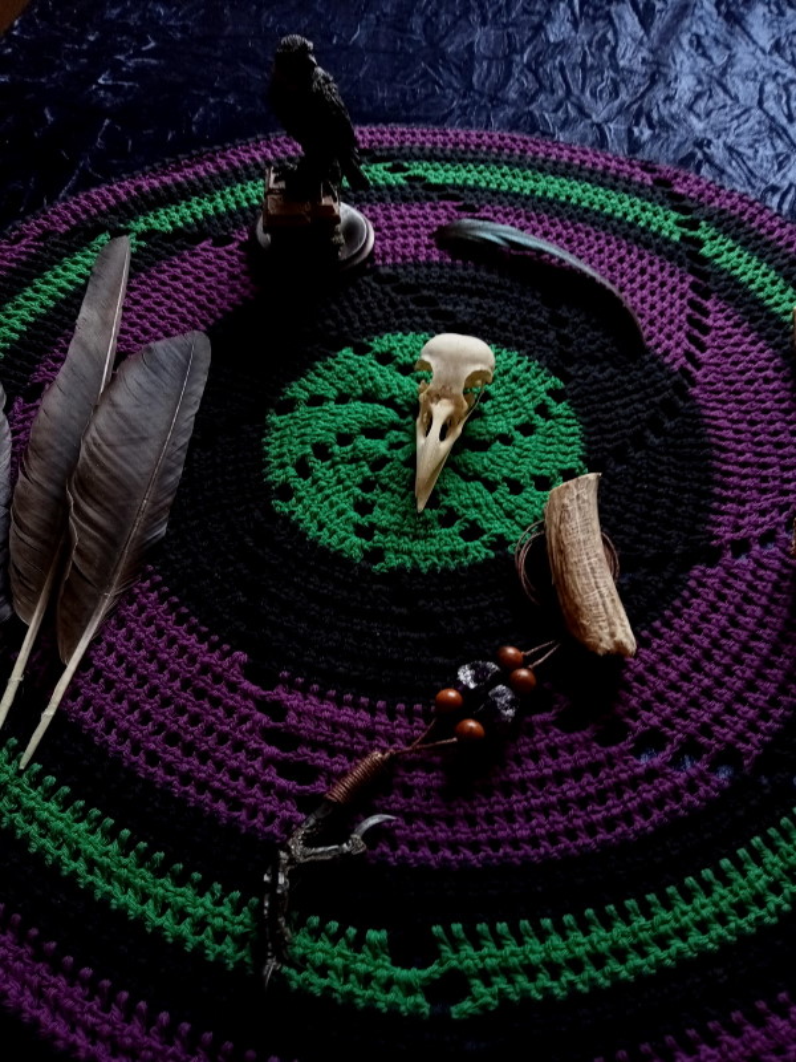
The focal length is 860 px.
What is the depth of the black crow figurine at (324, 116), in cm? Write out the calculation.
Edges: (281, 39), (338, 196)
True span ≈ 8.1 cm
Apparent span = √((338 − 281)² + (196 − 39)²) = 167 px
Depth = focal length × true span / apparent span = 860 × 8.1 / 167 = 41.7 cm
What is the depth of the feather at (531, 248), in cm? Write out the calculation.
Edges: (440, 227), (640, 324)
True span ≈ 11.5 cm
Apparent span = √((640 − 440)² + (324 − 227)²) = 222 px
Depth = focal length × true span / apparent span = 860 × 11.5 / 222 = 44.5 cm
